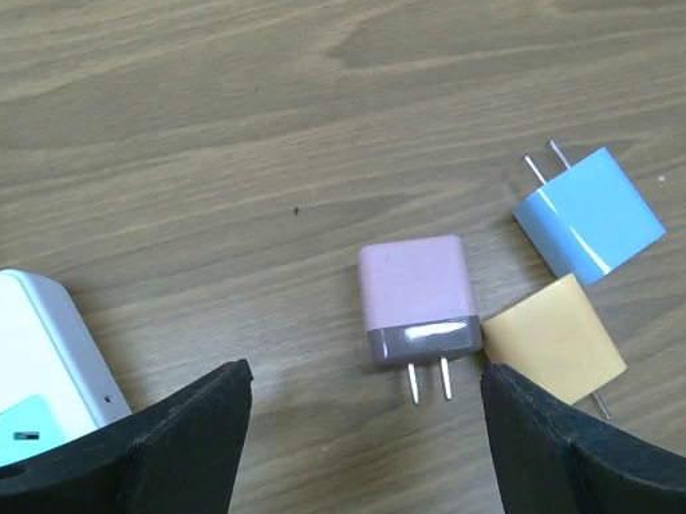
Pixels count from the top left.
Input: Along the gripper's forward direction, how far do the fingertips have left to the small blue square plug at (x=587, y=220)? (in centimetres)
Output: 7.1 centimetres or so.
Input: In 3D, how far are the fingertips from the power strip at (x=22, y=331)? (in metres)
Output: Around 0.117 metres, I'd say.
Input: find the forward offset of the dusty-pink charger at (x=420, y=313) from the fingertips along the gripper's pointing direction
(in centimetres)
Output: Close to 3.7 centimetres.
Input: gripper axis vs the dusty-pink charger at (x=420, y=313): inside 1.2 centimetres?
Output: No
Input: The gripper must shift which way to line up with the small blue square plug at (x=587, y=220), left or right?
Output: I'm going with right.
